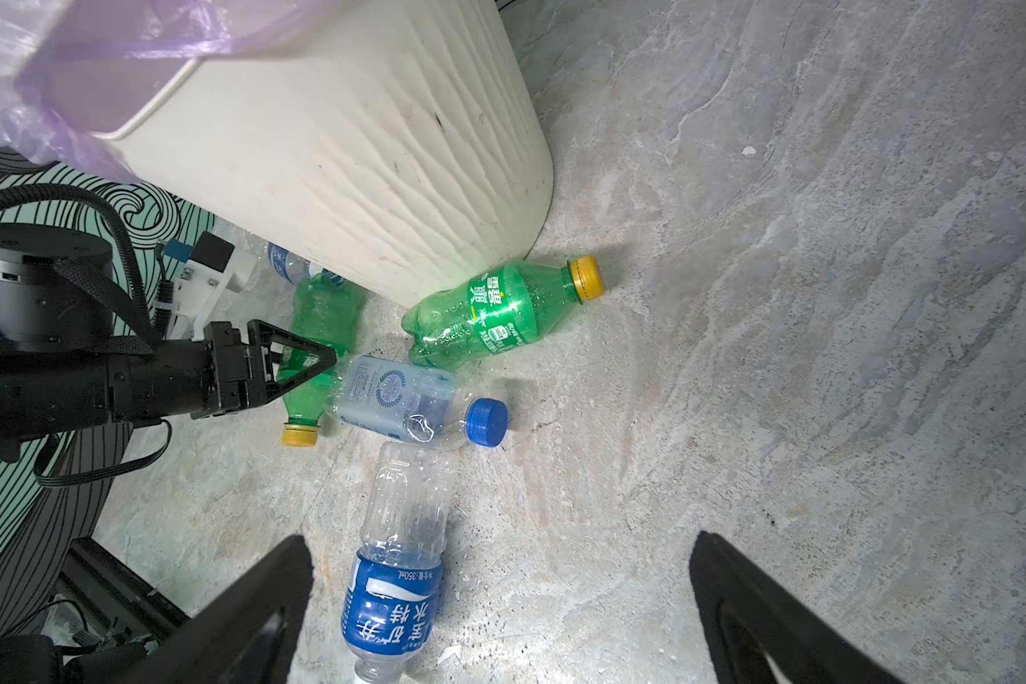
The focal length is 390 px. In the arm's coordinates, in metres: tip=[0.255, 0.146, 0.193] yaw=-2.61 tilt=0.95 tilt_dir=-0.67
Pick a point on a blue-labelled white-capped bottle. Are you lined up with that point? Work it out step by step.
Blue-labelled white-capped bottle: pixel (397, 562)
Going straight down, the gripper lands at: (625, 524)
Error right in the image ≈ -0.140 m
Error up in the image ≈ -0.021 m
Image right, in the arm's axes = (cos(yaw), sin(yaw)) = (cos(-2.61), sin(-2.61)) = (-0.862, -0.507)
Image up, in the arm's axes = (-sin(yaw), cos(yaw)) = (0.507, -0.862)
Move = error right * image right + error up * image up = -0.140 * (-0.862, -0.507) + (-0.021) * (0.507, -0.862) = (0.110, 0.089) m
Goal = tip + move = (0.255, 0.146) + (0.110, 0.089) = (0.365, 0.235) m
Length of the move = sqrt(0.110^2 + 0.089^2) = 0.141 m
Lined up (within 0.02 m)? 0.141 >= 0.02, so no
